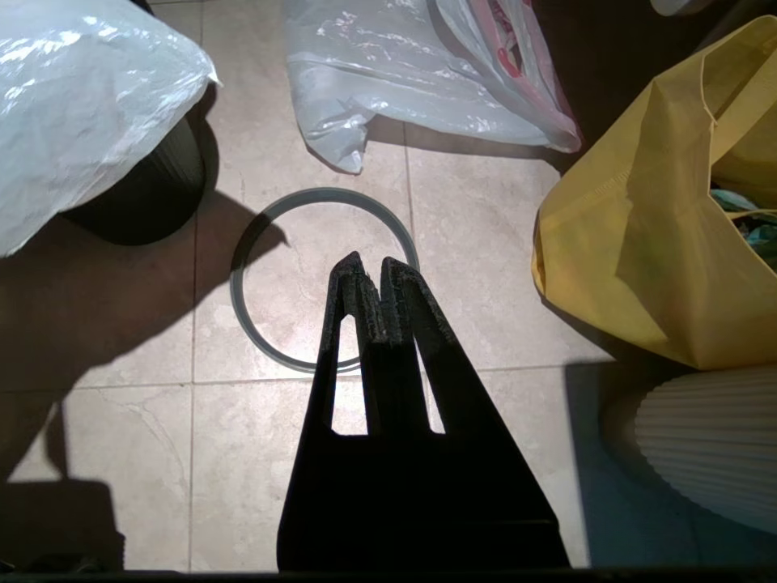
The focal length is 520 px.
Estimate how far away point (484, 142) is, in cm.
74.9
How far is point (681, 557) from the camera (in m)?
0.619
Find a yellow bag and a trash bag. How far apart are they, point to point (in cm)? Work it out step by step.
Yellow bag: at (650, 268), depth ≈ 53.9 cm
Trash bag: at (438, 63), depth ≈ 70.1 cm
Gap in the image plane ≈ 34.1 cm
Depth gap = 70.1 - 53.9 = 16.2 cm
Straight-line distance = √(gap in the image plane² + depth gap²) = √(34.1² + 16.2²) = 37.8 cm
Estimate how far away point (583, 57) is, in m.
0.769
